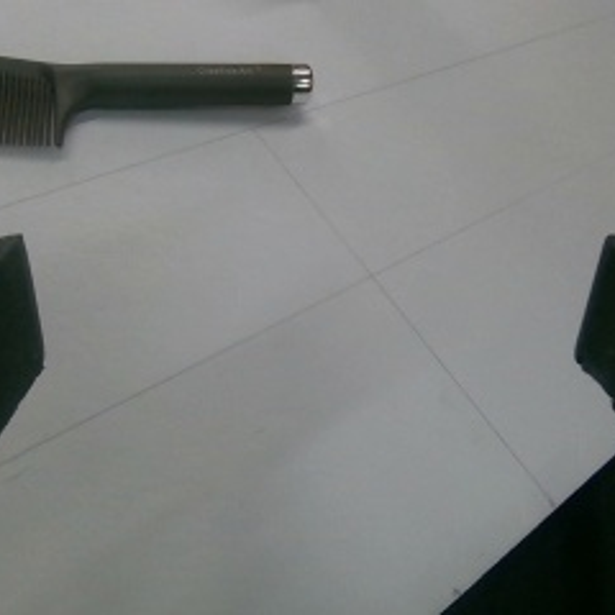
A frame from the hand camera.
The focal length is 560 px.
> Taking max over x of the image's centre point and the dark handle, which would be picked, the object or the centre?
Options: the object | the centre
the centre
> In which direction, left or right, would the dark handle travel across the frame if it were taken away from the middle?
Options: left | right
left
